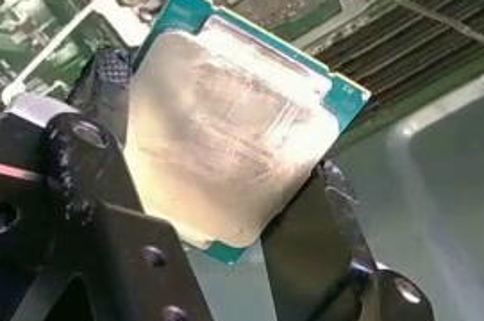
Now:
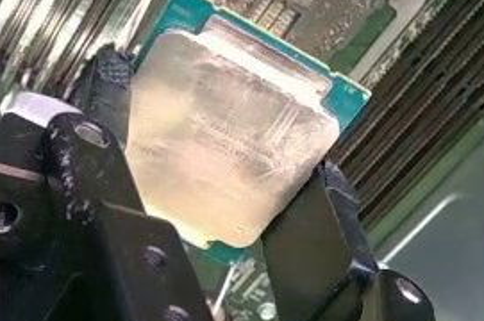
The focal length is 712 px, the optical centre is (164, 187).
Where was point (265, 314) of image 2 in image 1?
hidden
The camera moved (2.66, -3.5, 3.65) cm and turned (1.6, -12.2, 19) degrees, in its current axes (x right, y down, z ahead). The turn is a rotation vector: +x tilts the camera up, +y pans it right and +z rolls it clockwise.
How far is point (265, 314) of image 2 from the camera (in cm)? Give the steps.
In image 1: hidden, so can't triangulate
Depth ≈ 29.4 cm
